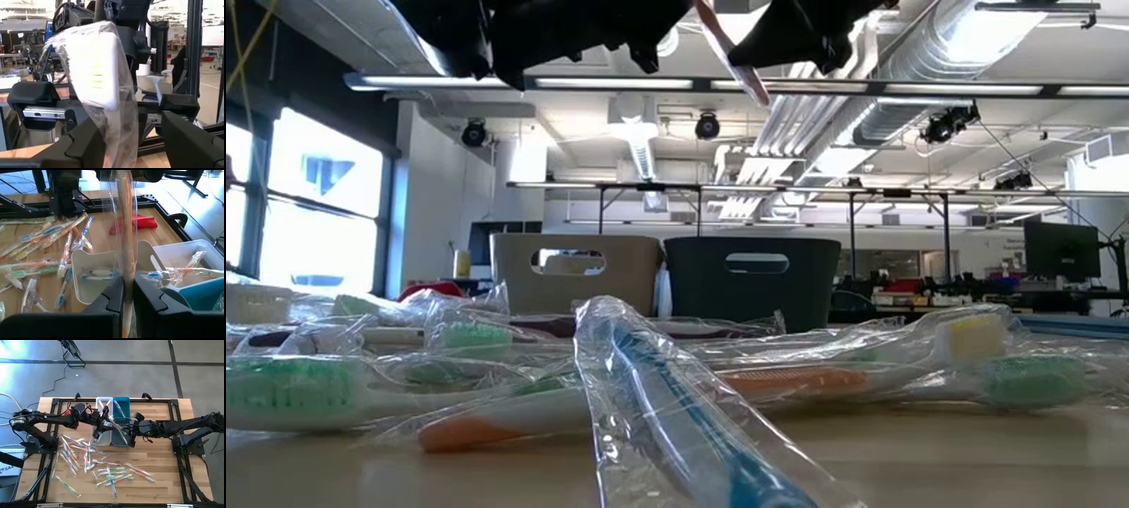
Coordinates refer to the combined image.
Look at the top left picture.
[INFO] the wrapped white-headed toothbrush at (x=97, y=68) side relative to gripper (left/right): left
